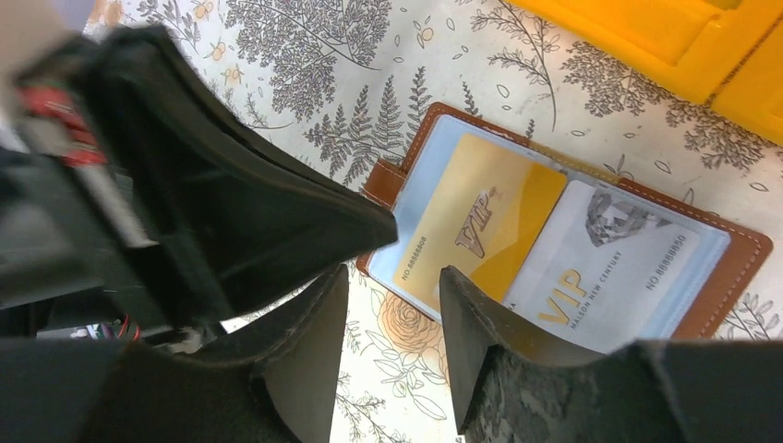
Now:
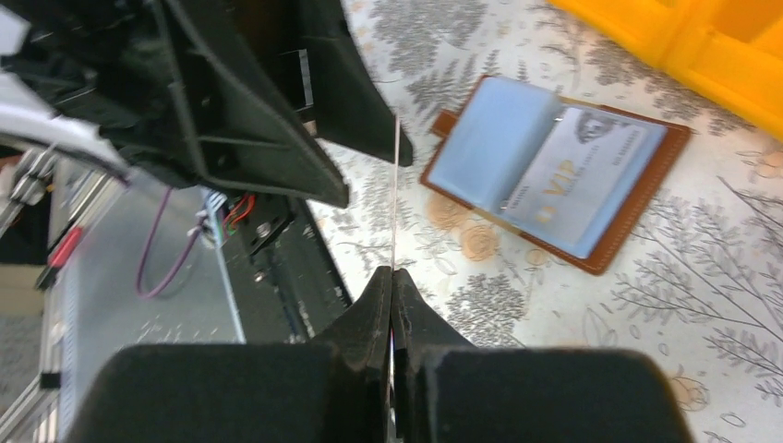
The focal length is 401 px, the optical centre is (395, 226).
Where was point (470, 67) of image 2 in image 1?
[389, 98]
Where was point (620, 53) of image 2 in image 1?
[616, 62]
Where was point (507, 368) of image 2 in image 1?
on the gripper
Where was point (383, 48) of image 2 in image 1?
[257, 74]
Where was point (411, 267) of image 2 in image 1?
[383, 408]
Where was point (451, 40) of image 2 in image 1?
[352, 55]
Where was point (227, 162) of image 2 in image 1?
moved
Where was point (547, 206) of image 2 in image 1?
[560, 324]
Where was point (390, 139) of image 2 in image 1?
moved
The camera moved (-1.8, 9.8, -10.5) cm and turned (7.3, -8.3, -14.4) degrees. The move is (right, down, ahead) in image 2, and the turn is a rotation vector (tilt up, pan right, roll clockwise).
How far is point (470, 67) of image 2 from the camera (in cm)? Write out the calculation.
In image 1: (389, 98)
Lens distortion: small
Without the rotation = (389, 98) rotated by (-7.3, 8.3, 14.4) degrees = (471, 160)
Parallax in y = 160 - 67 = 93 px
Pixels from centre = 160 - 226 = -66 px
Depth = (focal length · move down - pixels from centre · move ahead) / parallax = (401 · 9.8 - (-66) · (-10.5)) / 93 = (3929.8 - 693) / 93 = 3236.8 / 93 = 34.8 cm
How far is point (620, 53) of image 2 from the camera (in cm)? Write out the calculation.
In image 1: (616, 62)
Lens distortion: small
Without the rotation = (616, 62) rotated by (-7.3, 8.3, 14.4) degrees = (720, 175)
Parallax in y = 175 - 53 = 122 px
Pixels from centre = 175 - 226 = -51 px
Depth = (focal length · move down - pixels from centre · move ahead) / parallax = (401 · 9.8 - (-51) · (-10.5)) / 122 = (3929.8 - 535.5) / 122 = 3394.3 / 122 = 27.8 cm
